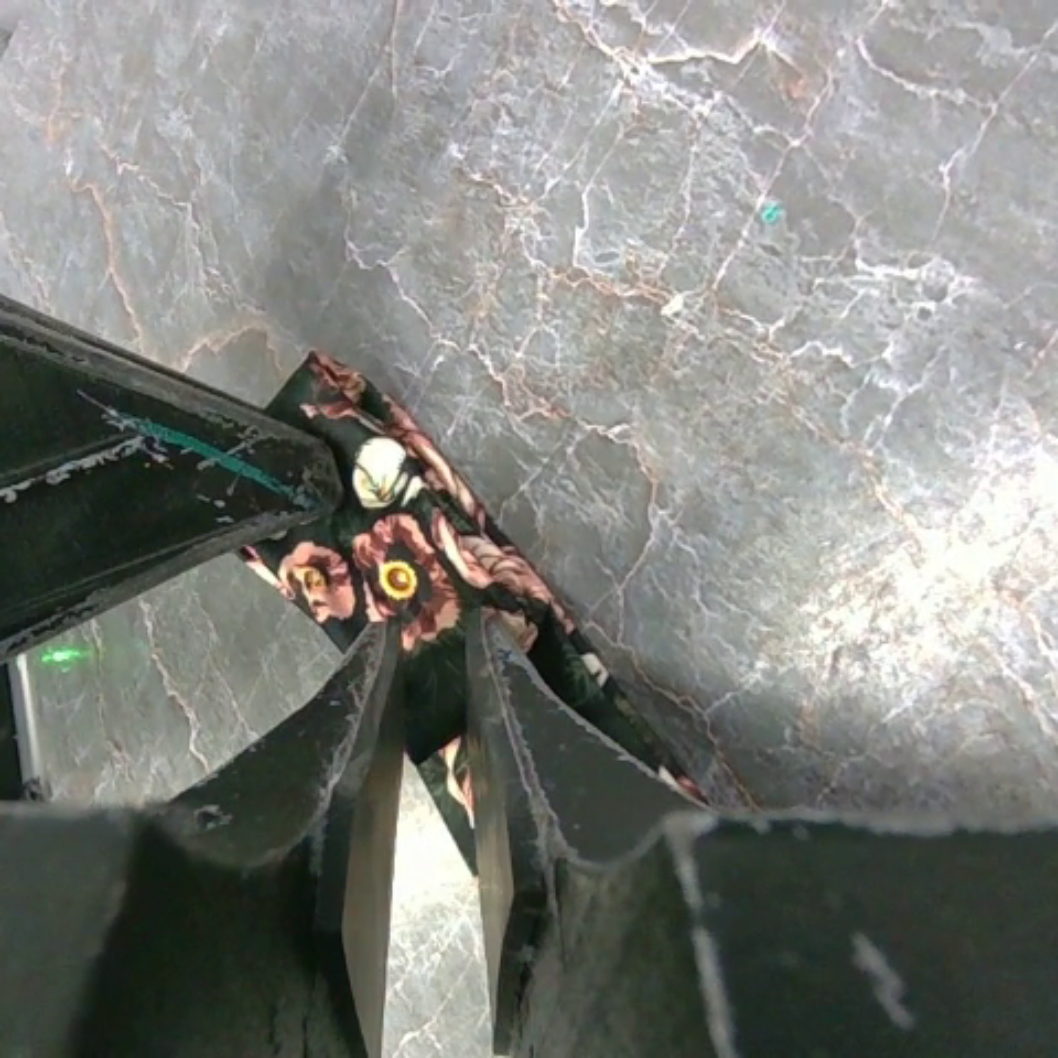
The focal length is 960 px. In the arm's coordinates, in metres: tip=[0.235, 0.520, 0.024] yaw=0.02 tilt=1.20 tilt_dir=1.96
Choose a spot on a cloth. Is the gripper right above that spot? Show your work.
Cloth: at (413, 563)
Spot straight below the gripper: (459, 640)
Error right in the picture ≈ -0.010 m
Error up in the picture ≈ 0.014 m
Picture right, in the arm's axes = (cos(yaw), sin(yaw)) = (cos(0.02), sin(0.02)) = (1.000, 0.020)
Picture up, in the arm's axes = (-sin(yaw), cos(yaw)) = (-0.020, 1.000)
Move = error right * picture right + error up * picture up = -0.010 * (1.000, 0.020) + 0.014 * (-0.020, 1.000) = (-0.010, 0.014) m
New position = tip + move = (0.235, 0.520) + (-0.010, 0.014) = (0.225, 0.534) m
Distance to move = sqrt((-0.010)^2 + 0.014^2) = 0.017 m
Lined up (within 0.02 m)? 0.017 < 0.02, so yes
